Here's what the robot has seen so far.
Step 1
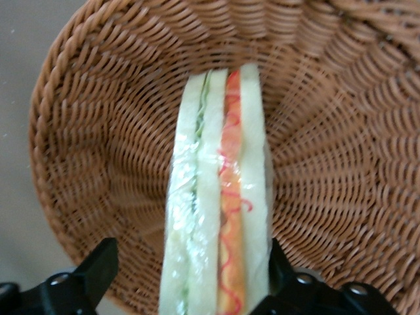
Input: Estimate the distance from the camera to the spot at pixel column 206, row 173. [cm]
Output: 13 centimetres
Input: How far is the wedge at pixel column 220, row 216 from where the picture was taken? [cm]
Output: 12 centimetres
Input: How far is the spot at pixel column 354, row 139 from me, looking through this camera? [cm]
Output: 18 centimetres
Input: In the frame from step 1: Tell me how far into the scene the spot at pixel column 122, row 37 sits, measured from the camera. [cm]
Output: 16 centimetres
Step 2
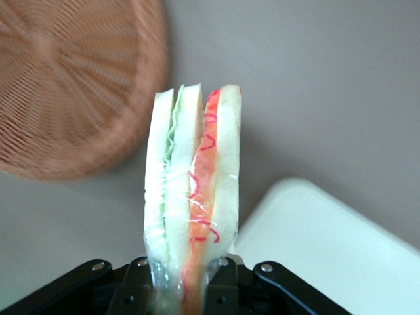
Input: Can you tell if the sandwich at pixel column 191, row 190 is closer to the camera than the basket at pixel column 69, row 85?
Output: Yes
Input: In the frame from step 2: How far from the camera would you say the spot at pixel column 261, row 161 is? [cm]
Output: 31 centimetres
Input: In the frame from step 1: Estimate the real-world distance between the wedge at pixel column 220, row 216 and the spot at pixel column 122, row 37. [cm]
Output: 12 centimetres
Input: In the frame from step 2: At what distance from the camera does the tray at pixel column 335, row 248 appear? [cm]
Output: 33 centimetres
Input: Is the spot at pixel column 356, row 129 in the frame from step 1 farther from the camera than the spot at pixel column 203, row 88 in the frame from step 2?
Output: No
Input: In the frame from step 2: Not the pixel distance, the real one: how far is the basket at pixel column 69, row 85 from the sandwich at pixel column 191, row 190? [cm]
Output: 27 centimetres
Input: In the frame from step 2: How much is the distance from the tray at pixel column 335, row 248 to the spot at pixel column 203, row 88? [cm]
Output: 26 centimetres
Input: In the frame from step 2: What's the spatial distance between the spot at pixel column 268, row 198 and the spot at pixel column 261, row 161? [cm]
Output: 5 centimetres
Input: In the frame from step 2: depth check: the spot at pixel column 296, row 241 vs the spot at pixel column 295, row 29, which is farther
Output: The spot at pixel column 296, row 241
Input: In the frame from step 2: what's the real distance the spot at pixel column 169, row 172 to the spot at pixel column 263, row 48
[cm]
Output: 21 centimetres
